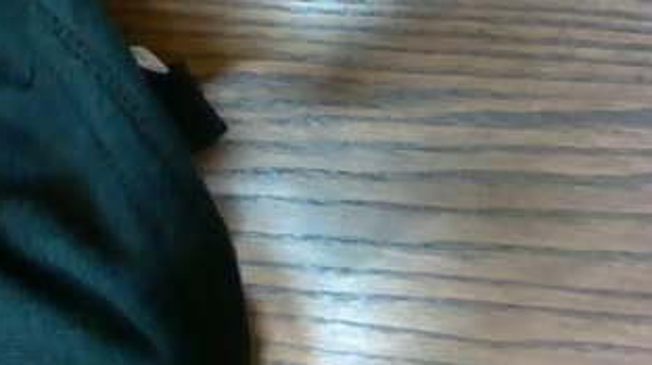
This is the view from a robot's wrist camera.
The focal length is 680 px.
In camera coordinates, pixel (30, 74) has a depth of 0.174 m.
In camera coordinates, pixel (176, 21) has a depth of 0.179 m.
Pixel (552, 26) and pixel (439, 257) differ in depth, and the closer of them is pixel (552, 26).
From the viewpoint of this photo, pixel (356, 119) is 0.184 m away.
In this image, the depth of pixel (335, 109) is roughly 0.184 m.
Measured from the camera, pixel (28, 320) is 0.183 m away.
